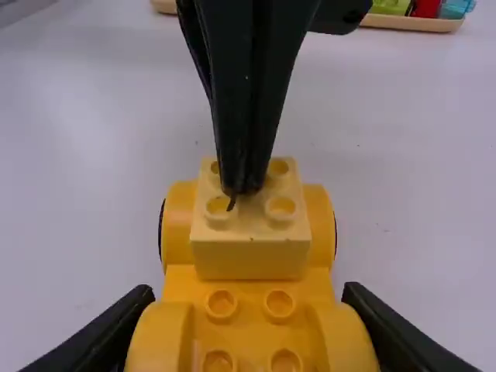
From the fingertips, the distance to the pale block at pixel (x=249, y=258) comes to 17mm.
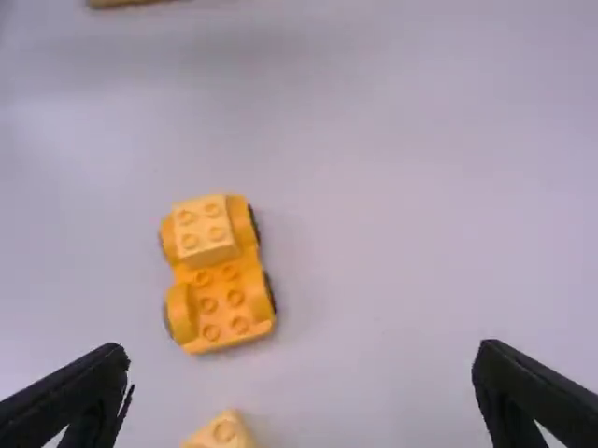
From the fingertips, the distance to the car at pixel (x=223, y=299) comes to 121mm.
